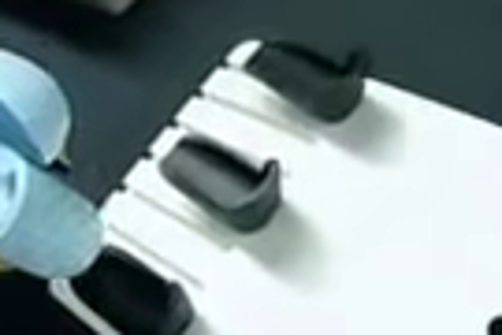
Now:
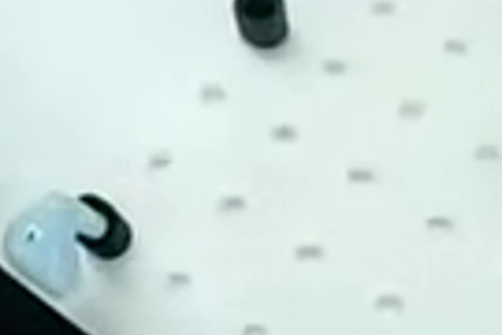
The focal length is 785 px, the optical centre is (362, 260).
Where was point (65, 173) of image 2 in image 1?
out of view
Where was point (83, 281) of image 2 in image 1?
out of view
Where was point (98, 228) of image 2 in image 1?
out of view
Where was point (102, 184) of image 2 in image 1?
out of view
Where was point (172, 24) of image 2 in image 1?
out of view
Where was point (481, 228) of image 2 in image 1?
out of view
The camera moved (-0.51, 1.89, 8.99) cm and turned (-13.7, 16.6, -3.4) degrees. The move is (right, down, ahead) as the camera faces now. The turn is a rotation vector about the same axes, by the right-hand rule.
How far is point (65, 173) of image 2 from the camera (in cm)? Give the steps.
Same point in image 1: out of view, so can't triangulate
Estimated depth ~ 17.1 cm
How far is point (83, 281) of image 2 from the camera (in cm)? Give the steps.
Same point in image 1: out of view, so can't triangulate
Estimated depth ~ 16.5 cm
